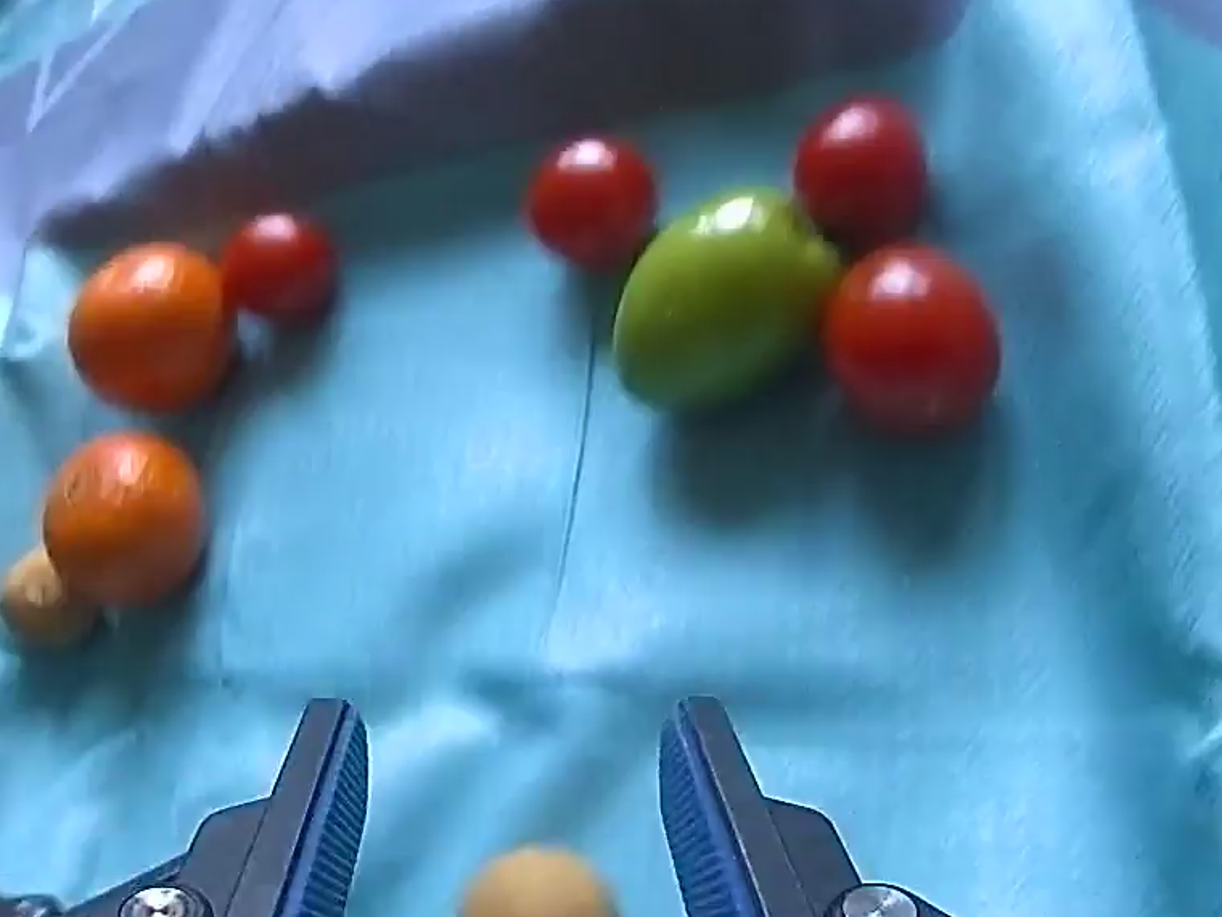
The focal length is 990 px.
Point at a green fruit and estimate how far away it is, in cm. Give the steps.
Pixel: (724, 291)
Edges: (624, 384), (808, 223)
Size in the image = √((808 - 624)² + (384 - 223)²) = 244 px
Physical size ≈ 4.3 cm
Distance from the camera = focal length · physical size / size in the image = 990 · 4.3 / 244 = 17.4 cm
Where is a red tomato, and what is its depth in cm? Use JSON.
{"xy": [912, 328], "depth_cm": 14.2}
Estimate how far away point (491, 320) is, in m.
0.22
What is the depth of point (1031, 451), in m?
0.14
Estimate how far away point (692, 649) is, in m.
0.17
